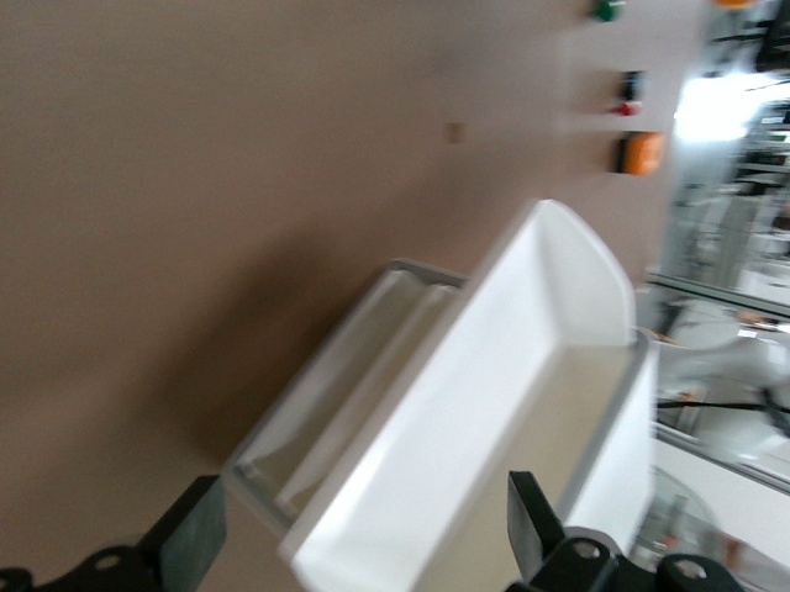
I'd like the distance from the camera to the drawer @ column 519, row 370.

Approx. 390 millimetres.

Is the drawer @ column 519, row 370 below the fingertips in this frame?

No.

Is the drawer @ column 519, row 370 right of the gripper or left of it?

Right.

